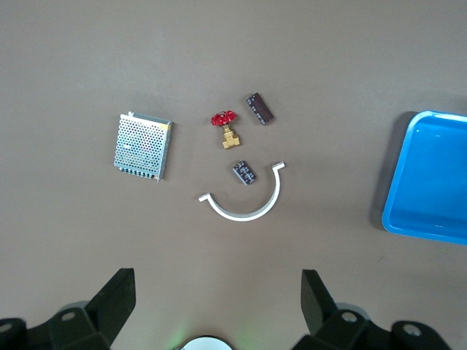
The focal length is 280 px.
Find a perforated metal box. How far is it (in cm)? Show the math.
Location: (143, 138)
Edges: (136, 174), (147, 116)
Apparent size = sqrt((147 - 136)^2 + (174 - 116)^2) = 59 px
Actual size ≈ 12.7 cm
Depth = focal length * actual size / apparent size = 280 * 12.7 / 59 = 60.3 cm
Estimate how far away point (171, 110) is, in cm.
60.2
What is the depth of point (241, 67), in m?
0.578
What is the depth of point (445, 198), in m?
0.619
